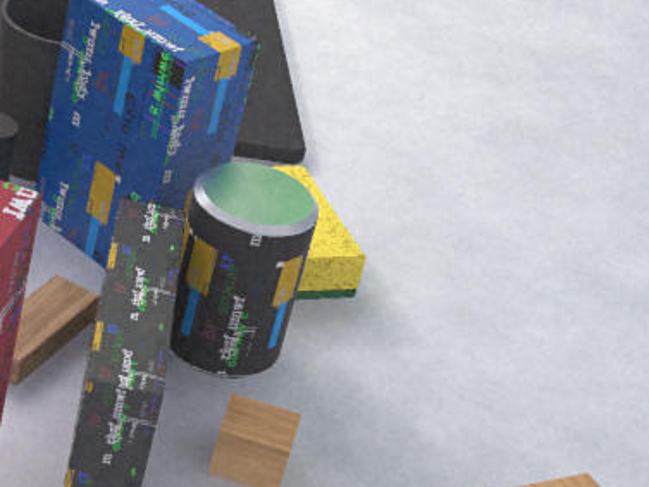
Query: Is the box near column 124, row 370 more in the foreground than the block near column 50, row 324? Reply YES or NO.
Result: YES
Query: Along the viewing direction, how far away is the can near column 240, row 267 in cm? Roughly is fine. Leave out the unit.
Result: 106
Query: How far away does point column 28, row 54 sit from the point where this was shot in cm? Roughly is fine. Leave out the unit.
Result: 118
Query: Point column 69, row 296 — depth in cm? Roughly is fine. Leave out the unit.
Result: 111
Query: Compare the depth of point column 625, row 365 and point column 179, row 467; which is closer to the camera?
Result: point column 179, row 467
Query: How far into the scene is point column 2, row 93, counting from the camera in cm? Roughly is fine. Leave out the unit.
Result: 121
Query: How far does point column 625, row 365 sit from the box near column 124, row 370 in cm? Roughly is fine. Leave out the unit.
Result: 41
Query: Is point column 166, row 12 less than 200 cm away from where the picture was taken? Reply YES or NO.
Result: YES
